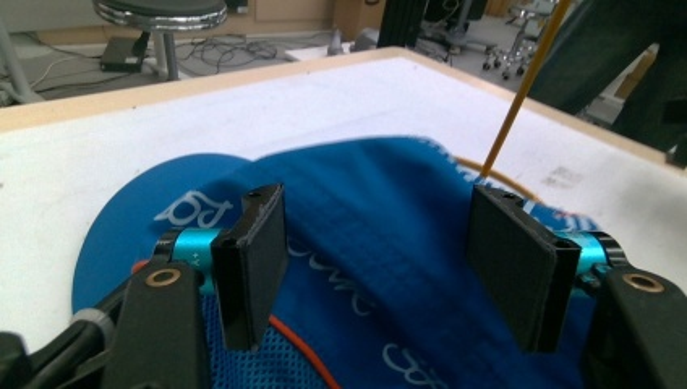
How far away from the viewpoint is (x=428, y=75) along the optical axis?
0.497 meters

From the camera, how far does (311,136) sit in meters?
0.310

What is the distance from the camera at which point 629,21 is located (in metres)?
0.892

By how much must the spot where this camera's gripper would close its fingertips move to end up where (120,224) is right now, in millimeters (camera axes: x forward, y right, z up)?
(63, -122, -8)

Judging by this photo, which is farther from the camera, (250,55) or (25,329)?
(250,55)

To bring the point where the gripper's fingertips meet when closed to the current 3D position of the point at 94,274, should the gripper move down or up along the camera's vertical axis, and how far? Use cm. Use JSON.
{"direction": "down", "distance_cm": 3.0}

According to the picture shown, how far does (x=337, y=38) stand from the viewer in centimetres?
238.4

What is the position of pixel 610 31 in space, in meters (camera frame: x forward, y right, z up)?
(0.920, 0.702, 0.430)

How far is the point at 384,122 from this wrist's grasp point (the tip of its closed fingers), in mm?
258

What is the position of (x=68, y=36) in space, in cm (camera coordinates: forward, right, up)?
(195.9, -154.4, 88.8)

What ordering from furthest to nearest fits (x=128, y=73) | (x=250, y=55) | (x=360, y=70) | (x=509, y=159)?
(x=250, y=55)
(x=128, y=73)
(x=360, y=70)
(x=509, y=159)

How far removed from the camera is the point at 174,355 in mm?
49

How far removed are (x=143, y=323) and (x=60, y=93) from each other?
6.519 feet

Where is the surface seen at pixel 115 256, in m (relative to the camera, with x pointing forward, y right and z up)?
(0.165, -0.108, -0.029)

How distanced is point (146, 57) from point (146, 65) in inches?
1.95

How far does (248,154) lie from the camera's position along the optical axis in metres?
0.274

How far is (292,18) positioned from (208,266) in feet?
10.134

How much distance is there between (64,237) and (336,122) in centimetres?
22.9

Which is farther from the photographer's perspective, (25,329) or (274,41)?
(274,41)

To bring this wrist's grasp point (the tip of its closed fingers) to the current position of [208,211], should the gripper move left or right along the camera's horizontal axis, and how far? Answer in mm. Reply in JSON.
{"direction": "left", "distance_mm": 53}

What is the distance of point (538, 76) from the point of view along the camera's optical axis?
106.4 cm

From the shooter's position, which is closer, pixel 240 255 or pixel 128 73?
pixel 240 255

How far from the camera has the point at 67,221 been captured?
19.5cm

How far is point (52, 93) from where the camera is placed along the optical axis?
1.536m

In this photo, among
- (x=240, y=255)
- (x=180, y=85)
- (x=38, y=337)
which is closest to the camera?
(x=240, y=255)

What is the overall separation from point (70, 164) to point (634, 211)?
0.439 meters

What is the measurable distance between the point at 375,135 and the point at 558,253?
0.274 m
